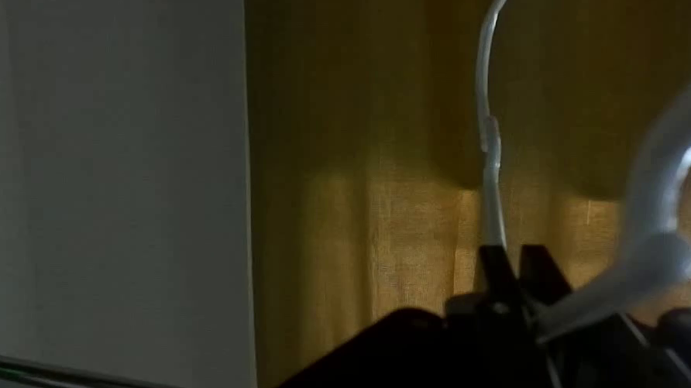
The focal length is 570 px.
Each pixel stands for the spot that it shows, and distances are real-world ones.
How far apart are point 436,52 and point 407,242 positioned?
0.343 m

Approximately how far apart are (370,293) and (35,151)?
104.9cm

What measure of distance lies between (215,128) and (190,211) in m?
0.222

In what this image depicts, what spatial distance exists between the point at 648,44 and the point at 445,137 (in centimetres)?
36.6

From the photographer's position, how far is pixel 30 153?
1618 mm

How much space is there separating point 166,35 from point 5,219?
0.703 meters

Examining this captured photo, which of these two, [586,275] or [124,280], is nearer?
[586,275]

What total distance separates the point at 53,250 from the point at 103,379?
4.901ft

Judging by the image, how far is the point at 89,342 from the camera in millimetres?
1655

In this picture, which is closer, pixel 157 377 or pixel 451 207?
pixel 451 207

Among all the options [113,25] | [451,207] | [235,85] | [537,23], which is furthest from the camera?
[113,25]

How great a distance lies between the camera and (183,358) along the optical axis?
152.6cm

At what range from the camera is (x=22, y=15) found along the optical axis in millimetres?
1542

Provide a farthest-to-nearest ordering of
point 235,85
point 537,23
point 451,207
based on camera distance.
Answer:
point 235,85 → point 451,207 → point 537,23

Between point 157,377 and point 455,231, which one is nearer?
point 455,231

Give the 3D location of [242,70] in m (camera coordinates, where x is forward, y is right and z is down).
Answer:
(1.125, -0.193, -0.236)

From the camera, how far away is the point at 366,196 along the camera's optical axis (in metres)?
1.063

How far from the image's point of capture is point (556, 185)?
0.969 metres

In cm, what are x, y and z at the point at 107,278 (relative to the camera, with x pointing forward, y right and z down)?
(158.4, -62.8, 22.7)

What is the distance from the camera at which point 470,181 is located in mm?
1013

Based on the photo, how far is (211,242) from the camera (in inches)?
55.72

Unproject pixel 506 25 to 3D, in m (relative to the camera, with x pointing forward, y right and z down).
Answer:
(0.932, 0.268, -0.281)

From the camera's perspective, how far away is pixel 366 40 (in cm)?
102.4
